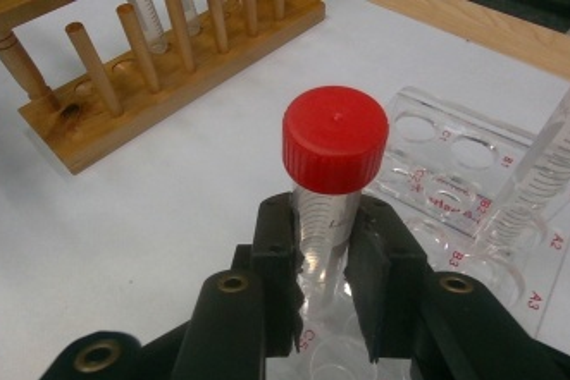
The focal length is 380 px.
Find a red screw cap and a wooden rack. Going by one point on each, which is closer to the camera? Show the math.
Red screw cap: at (334, 117), depth ~ 5.9 cm
Wooden rack: at (86, 116), depth ~ 24.4 cm
Depths: 5.9 < 24.4
Closer: red screw cap
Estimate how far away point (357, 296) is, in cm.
8.9
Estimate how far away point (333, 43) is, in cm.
30.5
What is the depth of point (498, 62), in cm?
28.4
